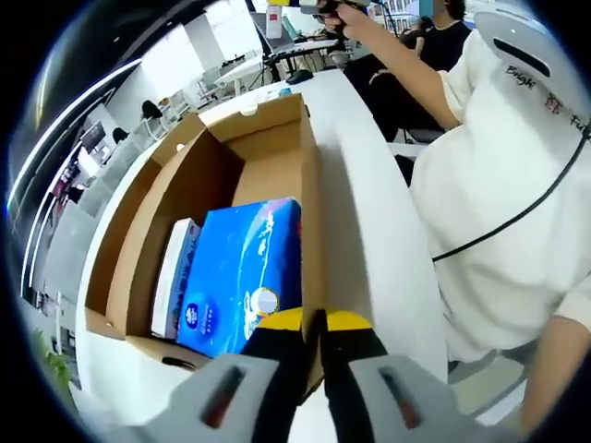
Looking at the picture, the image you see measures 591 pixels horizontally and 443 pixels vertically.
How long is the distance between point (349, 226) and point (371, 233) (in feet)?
0.083

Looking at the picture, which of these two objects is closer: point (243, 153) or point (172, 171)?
point (172, 171)

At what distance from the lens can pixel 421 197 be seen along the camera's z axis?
208 mm

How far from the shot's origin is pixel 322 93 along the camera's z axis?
16.79 inches

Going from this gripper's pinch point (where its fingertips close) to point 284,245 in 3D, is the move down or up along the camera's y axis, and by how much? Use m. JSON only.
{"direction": "up", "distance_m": 0.034}

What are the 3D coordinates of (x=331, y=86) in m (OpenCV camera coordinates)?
(0.064, -0.392, 0.449)

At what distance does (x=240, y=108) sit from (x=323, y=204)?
517mm

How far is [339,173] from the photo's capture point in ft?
0.826

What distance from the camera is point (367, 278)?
6.80 inches

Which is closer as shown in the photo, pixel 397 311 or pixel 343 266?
pixel 397 311

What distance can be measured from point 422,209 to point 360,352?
190 mm

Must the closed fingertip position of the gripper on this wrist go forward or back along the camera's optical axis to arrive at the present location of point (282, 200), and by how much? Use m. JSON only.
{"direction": "forward", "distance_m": 0.043}

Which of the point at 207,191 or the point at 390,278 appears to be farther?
the point at 207,191

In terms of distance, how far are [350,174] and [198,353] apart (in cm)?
25.7

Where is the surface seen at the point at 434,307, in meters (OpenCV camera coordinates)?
(0.114, 0.076, 0.139)

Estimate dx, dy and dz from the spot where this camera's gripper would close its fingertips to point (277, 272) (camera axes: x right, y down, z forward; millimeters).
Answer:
(-20, -16, 8)

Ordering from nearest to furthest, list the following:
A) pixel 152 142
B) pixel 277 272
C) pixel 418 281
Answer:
1. pixel 277 272
2. pixel 418 281
3. pixel 152 142

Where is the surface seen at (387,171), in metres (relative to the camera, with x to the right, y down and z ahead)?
(0.103, -0.070, 0.236)

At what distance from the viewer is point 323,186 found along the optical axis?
246mm

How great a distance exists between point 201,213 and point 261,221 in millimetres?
122

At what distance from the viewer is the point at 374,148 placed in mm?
266

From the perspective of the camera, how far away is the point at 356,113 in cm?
33.3

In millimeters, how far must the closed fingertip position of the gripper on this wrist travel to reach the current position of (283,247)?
42

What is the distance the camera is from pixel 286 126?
0.259 meters

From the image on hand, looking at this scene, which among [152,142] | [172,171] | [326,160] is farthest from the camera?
[152,142]

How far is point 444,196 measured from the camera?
0.183 m

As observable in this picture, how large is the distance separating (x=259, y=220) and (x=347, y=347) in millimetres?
120
